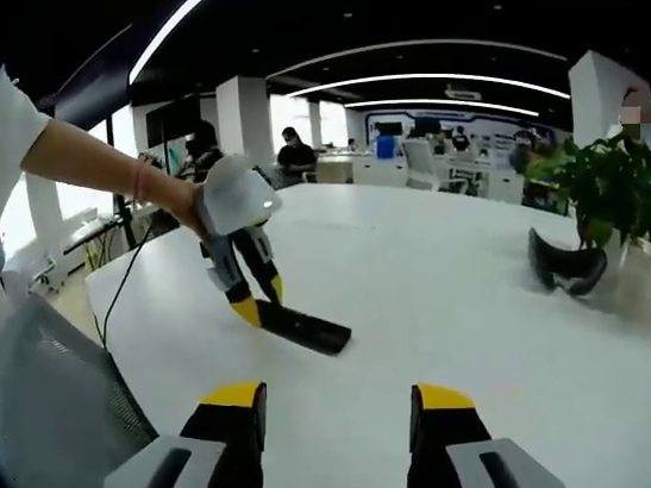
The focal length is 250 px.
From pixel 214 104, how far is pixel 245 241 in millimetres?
4462

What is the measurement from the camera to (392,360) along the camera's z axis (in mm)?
239

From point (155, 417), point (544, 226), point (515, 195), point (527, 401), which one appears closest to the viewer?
point (527, 401)

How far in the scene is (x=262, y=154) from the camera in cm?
377.5

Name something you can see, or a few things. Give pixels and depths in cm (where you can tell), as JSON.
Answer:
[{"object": "white counter", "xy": [452, 304], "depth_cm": 31.3}, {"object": "potted plant", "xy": [607, 191]}, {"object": "black remote control", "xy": [306, 327], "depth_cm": 28.1}]

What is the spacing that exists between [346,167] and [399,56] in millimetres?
2229

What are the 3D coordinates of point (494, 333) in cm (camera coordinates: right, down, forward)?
(20.9, 10.8, 24.5)

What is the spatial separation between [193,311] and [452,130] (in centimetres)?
551.2

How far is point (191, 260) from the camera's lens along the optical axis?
53.8 cm

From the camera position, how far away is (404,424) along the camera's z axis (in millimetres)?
166

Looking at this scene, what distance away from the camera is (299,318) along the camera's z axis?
297 millimetres

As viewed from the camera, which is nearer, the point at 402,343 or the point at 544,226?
the point at 402,343

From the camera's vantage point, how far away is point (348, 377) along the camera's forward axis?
8.83 inches

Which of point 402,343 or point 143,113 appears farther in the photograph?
point 143,113

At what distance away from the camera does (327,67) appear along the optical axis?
356.3 cm

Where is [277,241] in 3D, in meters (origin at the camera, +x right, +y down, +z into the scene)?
(-0.114, -0.008, 0.594)

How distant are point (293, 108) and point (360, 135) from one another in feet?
5.288

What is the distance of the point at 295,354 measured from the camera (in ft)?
0.858
